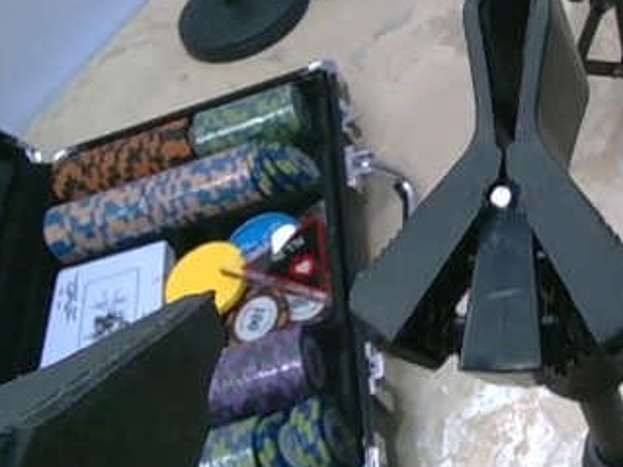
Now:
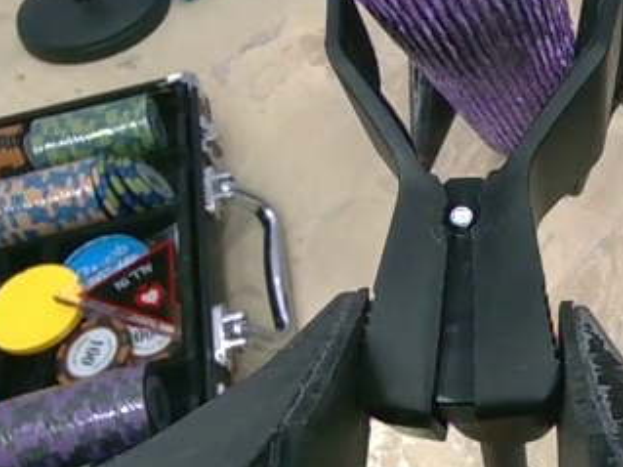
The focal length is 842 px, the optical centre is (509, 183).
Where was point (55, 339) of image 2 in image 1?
[224, 307]
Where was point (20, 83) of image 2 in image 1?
[184, 82]
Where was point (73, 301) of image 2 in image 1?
[237, 274]
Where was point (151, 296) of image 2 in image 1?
[304, 266]
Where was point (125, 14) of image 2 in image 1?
[270, 12]
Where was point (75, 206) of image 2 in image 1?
[234, 188]
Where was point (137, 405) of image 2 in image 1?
[295, 363]
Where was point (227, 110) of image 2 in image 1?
[364, 93]
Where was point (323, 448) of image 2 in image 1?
on the gripper
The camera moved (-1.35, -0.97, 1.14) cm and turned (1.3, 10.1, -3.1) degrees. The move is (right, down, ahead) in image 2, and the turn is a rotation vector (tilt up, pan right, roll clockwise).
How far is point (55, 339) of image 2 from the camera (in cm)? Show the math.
Same point in image 1: (224, 307)
Lens distortion: small
Without the rotation = (224, 307) rotated by (-1.3, -10.1, 3.1) degrees = (37, 316)
Shift in y = 316 − 339 = -23 px
Pixels from centre = 316 − 183 = 133 px
Depth = (focal length × move down − pixels from centre × move ahead) / shift = (842 × (-0.97) − 133 × 1.14) / (-23) = (-816.74 − 151.62) / (-23) = -968.36 / (-23) = 42.1 cm
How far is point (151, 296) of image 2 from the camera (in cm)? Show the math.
Same point in image 1: (304, 266)
Lens distortion: small
Without the rotation = (304, 266) rotated by (-1.3, -10.1, 3.1) degrees = (132, 275)
Shift in y = 275 − 296 = -21 px
Pixels from centre = 275 − 183 = 92 px
Depth = (focal length × move down − pixels from centre × move ahead) / shift = (842 × (-0.97) − 92 × 1.14) / (-21) = (-816.74 − 104.88) / (-21) = -921.62 / (-21) = 43.9 cm
